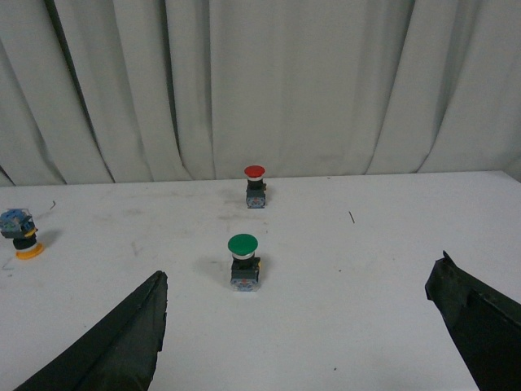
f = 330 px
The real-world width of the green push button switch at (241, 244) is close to 4 centimetres.
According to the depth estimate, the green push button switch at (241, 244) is 40 centimetres from the camera.
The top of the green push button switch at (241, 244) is 8 centimetres above the tabletop.
